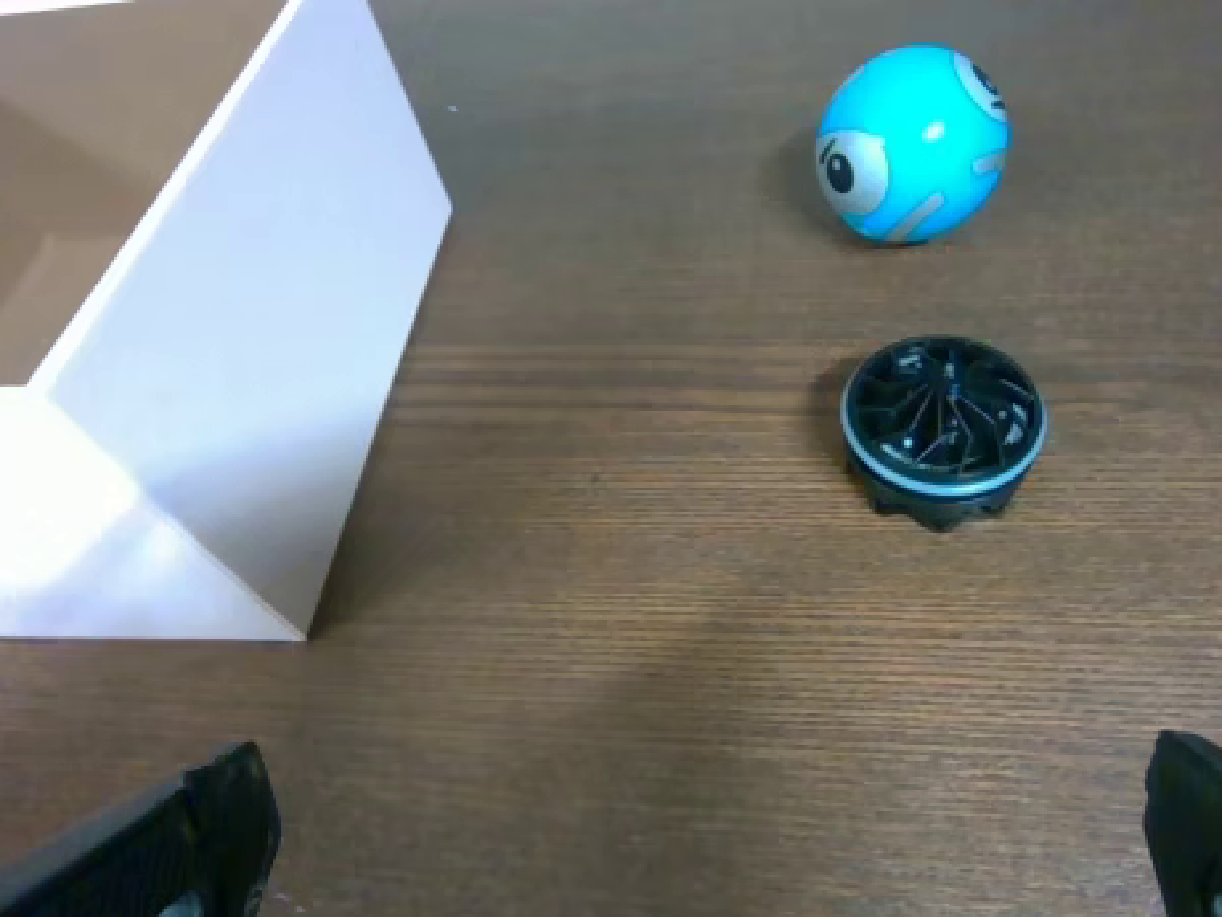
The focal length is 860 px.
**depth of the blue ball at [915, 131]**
10.1 inches

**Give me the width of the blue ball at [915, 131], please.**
2.3 inches

